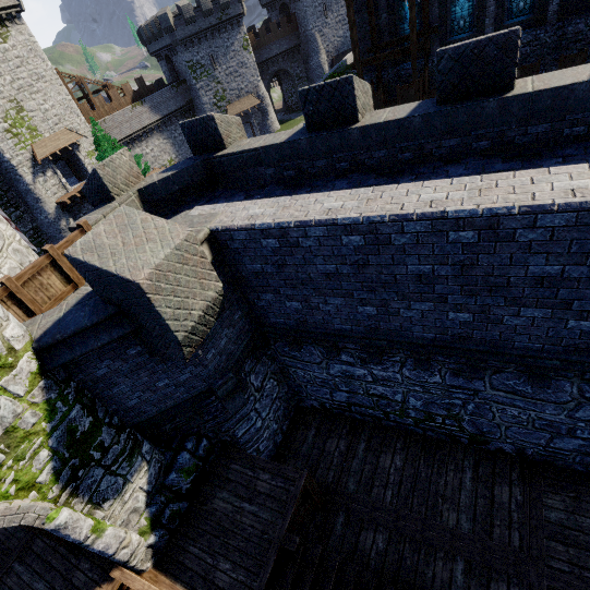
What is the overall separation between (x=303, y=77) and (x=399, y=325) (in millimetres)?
63042

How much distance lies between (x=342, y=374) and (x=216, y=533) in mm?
4624

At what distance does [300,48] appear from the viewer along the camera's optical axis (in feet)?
185

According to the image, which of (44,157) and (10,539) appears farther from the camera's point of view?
(44,157)

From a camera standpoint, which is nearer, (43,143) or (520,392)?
(520,392)

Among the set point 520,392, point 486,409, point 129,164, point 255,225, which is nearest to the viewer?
point 255,225

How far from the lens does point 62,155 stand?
1416 inches

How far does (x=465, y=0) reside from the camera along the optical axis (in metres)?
22.5

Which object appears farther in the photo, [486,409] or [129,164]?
[129,164]

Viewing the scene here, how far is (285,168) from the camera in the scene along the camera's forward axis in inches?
383

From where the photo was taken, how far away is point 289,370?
9978mm

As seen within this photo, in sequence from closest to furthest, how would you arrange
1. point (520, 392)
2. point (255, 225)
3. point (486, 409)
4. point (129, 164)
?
point (255, 225)
point (520, 392)
point (486, 409)
point (129, 164)

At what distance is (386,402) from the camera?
30.1 ft

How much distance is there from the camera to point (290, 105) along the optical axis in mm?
61843

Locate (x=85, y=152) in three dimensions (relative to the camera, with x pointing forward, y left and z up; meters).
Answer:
(37.33, 22.65, 15.30)

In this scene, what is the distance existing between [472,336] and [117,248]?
5764 millimetres

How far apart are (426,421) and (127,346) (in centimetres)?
745

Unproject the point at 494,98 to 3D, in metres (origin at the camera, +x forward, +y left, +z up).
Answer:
(7.11, -3.77, 3.70)

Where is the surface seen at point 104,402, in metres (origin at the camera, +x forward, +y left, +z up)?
(6.23, 3.58, -2.03)

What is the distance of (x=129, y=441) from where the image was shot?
6683 mm

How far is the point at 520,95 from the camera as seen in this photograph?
6.93 metres

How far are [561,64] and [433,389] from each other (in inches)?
822

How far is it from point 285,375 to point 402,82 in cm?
2424
